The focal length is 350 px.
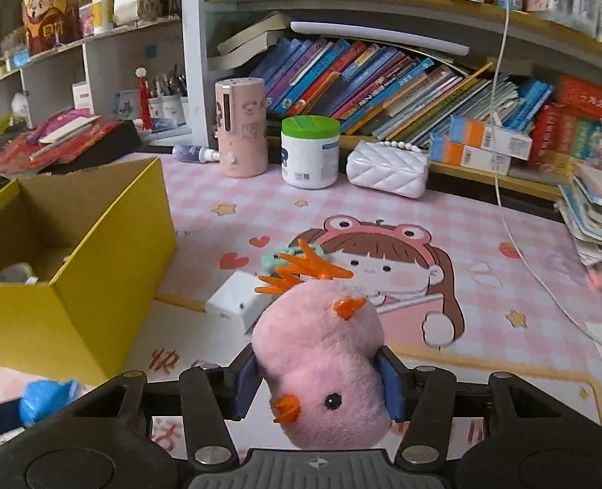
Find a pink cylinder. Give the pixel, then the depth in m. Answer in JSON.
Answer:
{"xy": [240, 126], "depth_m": 0.537}

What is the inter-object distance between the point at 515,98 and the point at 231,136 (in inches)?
19.64

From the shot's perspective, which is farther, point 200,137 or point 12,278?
point 200,137

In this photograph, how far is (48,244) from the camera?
0.42 metres

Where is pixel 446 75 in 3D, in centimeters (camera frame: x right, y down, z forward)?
(25.2, -30.5, 53.7)

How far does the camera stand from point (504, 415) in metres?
0.06

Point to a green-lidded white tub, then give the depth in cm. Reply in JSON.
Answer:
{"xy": [310, 151], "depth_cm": 50.8}

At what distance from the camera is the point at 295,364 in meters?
0.11

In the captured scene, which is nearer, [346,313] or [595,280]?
[346,313]

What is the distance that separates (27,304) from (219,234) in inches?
10.72

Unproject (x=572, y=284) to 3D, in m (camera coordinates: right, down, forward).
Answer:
(0.354, 0.046, 0.359)

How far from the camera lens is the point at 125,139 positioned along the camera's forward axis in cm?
73.0

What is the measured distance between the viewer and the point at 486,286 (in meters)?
0.36

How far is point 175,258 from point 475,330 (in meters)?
0.34

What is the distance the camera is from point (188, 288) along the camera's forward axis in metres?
0.36

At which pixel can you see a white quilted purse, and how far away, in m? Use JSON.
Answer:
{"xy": [388, 167], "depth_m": 0.504}

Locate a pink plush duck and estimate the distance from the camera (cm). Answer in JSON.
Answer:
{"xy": [323, 361], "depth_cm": 11.0}

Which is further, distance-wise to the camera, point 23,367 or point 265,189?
point 265,189

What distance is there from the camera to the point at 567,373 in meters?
0.25

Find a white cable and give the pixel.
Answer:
[541, 280]

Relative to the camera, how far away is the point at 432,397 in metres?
0.07

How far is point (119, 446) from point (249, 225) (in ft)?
1.36
